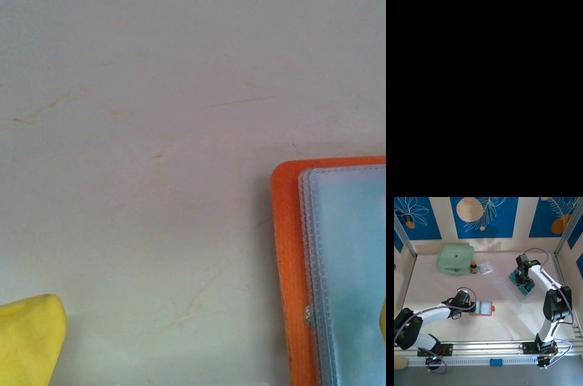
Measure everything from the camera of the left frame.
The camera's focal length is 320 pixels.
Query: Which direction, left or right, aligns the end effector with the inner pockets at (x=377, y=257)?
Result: right
